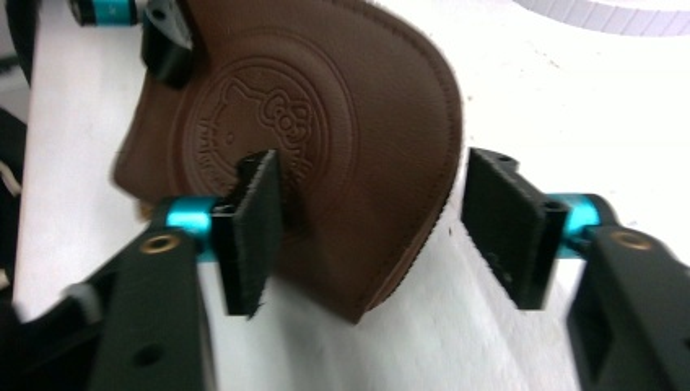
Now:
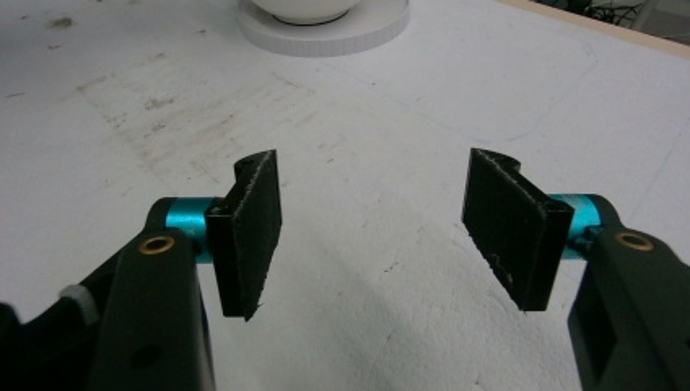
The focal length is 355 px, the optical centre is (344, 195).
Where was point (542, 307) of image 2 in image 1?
on the gripper
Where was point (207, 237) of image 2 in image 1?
on the gripper
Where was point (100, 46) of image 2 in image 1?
out of view
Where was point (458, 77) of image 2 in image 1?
out of view
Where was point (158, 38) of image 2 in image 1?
out of view
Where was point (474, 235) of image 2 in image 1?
on the gripper
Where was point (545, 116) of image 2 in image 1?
out of view
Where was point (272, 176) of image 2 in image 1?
on the gripper
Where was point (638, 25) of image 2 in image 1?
out of view
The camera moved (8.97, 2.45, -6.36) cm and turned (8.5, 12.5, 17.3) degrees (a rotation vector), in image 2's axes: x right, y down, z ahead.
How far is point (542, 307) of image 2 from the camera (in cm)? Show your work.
Match in image 1: it moves with the camera, so can't triangulate
Depth by eye ≈ 8.2 cm
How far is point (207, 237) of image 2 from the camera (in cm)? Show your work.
Match in image 1: it moves with the camera, so can't triangulate
Depth by eye ≈ 7.8 cm
